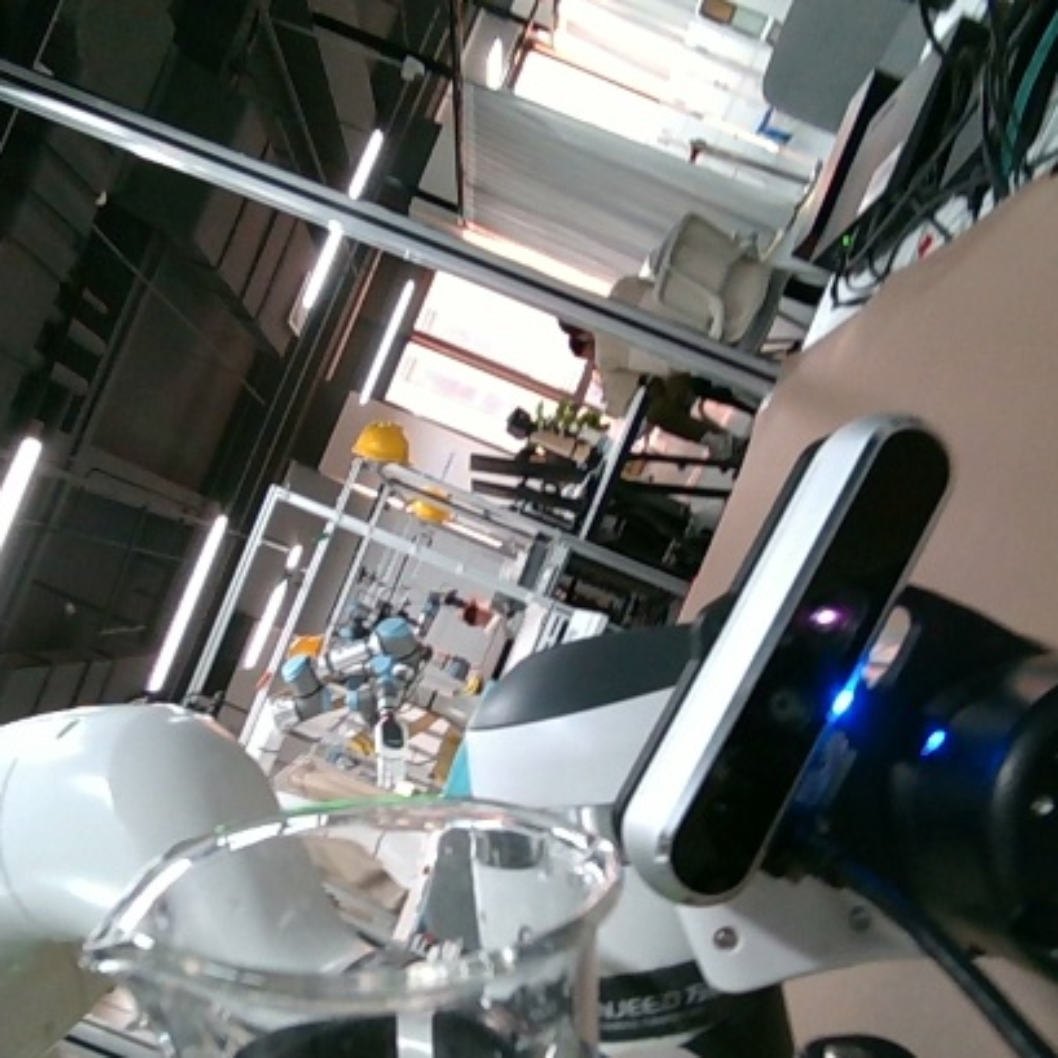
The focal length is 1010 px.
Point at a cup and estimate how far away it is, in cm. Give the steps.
Pixel: (360, 979)
Endpoints: (148, 1019), (596, 1019)
Span in the image = 596 - 148 = 448 px
Physical span ≈ 4.6 cm
Depth = focal length × physical span / span in the image = 1010 × 4.6 / 448 = 10.4 cm
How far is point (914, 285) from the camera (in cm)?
90.1
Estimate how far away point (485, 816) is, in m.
0.134
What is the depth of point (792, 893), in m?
0.210
